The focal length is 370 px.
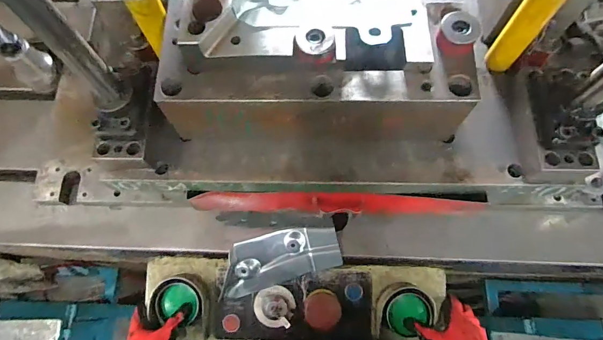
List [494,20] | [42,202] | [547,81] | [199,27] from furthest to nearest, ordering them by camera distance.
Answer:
[42,202] > [494,20] > [547,81] > [199,27]

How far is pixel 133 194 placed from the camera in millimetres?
615

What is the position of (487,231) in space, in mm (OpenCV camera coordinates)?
(330, 110, 660)

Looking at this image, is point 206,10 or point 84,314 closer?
point 206,10

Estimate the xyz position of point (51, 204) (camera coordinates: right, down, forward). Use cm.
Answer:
(-43.6, 6.0, 62.7)

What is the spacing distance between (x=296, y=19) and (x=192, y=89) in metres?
0.146

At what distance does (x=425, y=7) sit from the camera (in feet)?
1.550

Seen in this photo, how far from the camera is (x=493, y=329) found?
96.1 centimetres

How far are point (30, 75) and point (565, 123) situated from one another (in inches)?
33.71

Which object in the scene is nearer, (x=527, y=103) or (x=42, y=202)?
(x=527, y=103)

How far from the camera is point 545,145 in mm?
471

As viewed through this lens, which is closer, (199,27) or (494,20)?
(199,27)

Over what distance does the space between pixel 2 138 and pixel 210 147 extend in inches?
20.88

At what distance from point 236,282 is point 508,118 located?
472mm

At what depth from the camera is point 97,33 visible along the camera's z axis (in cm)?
69.9

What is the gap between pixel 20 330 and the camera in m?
0.949

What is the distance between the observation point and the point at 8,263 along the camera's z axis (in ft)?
2.363

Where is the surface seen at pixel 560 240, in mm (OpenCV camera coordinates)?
(433, 119, 625)

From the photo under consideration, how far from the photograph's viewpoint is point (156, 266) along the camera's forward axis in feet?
2.019

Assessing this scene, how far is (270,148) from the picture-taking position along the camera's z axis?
1.698 feet

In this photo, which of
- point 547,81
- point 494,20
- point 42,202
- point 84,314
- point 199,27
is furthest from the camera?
point 84,314

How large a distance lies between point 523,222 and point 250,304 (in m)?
0.486

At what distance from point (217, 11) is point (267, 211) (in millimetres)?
311
